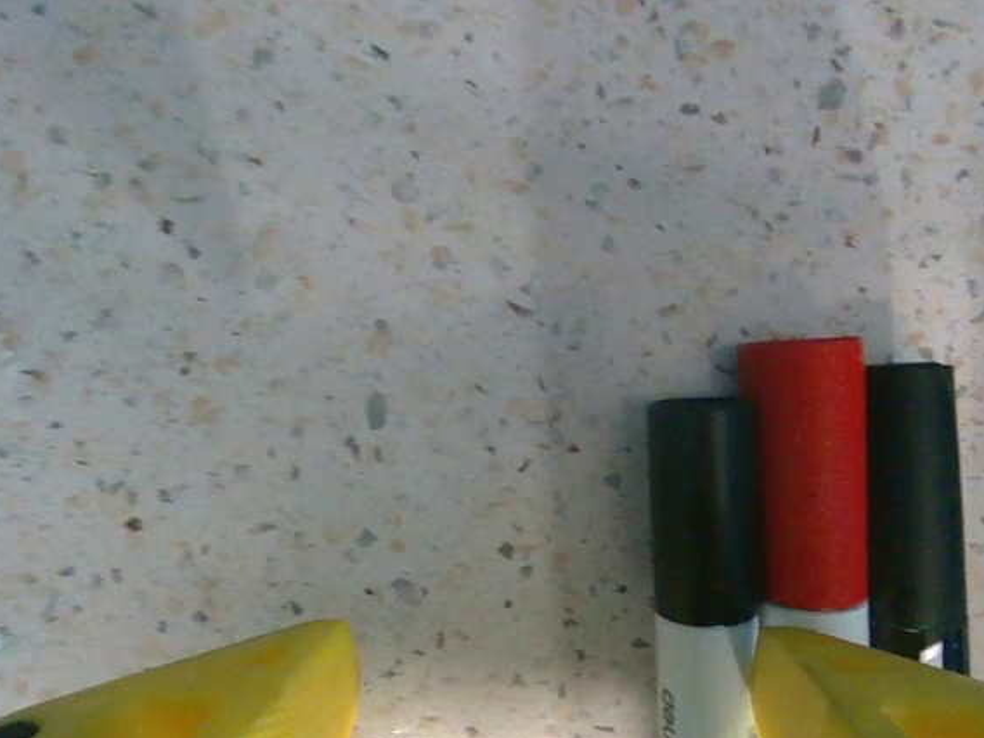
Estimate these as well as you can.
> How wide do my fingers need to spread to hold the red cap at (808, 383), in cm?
1.4
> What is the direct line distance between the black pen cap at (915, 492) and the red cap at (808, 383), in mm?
23
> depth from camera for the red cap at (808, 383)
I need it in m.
0.092
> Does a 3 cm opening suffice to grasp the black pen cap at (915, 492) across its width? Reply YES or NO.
YES.
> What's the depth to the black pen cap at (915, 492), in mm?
95
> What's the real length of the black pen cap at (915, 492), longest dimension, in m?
0.037
